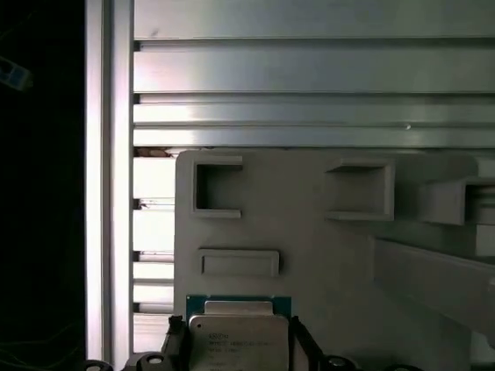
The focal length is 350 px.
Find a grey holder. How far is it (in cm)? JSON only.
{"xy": [359, 182], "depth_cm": 24.8}
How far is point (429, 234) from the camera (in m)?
0.25
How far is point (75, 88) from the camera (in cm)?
107.5
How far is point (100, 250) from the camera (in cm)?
26.6
